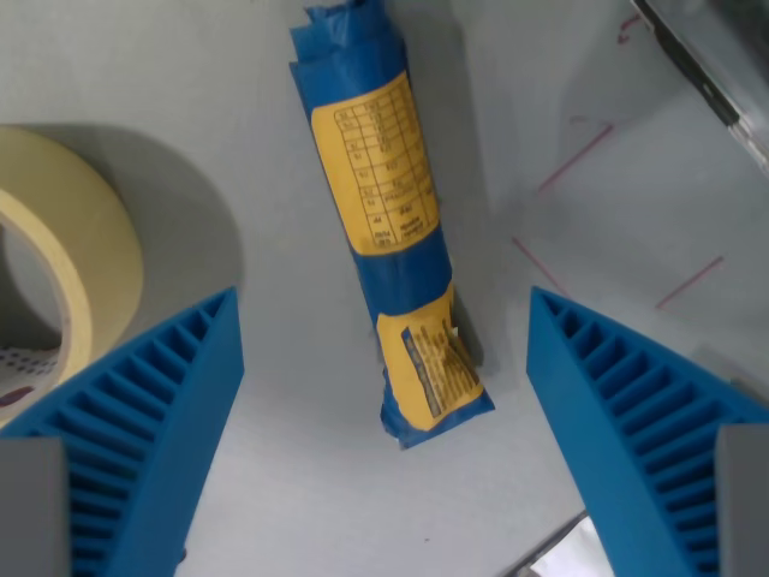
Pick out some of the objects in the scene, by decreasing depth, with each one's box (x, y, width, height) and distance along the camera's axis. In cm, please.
- masking tape roll: [0, 127, 143, 300], 22.9 cm
- clear plastic container: [636, 0, 133, 173], 22.2 cm
- blue and yellow tube: [291, 0, 203, 448], 21.0 cm

